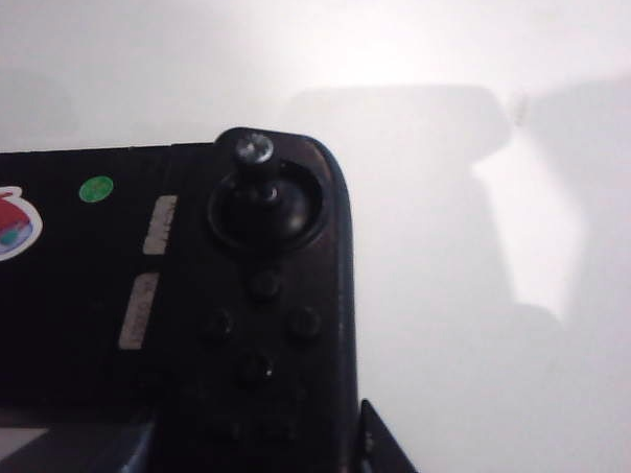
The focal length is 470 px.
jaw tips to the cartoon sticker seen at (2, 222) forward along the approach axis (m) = 0.052
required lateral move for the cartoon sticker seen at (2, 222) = left
